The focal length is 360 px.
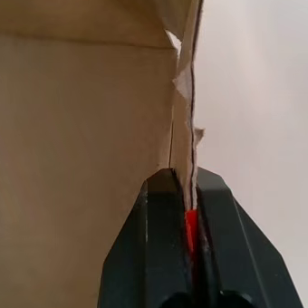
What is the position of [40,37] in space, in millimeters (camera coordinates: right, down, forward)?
(-40, -41, 126)

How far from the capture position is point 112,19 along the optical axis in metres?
0.12

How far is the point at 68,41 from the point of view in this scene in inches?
5.00

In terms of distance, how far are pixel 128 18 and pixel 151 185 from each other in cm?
6.9

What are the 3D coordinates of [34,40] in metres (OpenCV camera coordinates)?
(-0.042, -0.040, 0.126)

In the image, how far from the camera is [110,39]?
0.13 meters

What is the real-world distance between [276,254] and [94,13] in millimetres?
95

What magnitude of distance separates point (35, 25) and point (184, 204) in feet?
0.29

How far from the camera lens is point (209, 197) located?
7.1 cm

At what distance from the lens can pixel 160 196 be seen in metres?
0.07

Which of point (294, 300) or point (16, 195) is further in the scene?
point (16, 195)

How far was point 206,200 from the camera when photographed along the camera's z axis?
0.07 m

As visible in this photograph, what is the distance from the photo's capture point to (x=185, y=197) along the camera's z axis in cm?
7.1

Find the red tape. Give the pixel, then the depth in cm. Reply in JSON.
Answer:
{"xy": [191, 234], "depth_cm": 6.9}

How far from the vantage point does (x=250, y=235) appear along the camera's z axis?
66 mm

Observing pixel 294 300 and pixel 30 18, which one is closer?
pixel 294 300

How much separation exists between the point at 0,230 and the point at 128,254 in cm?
6.4
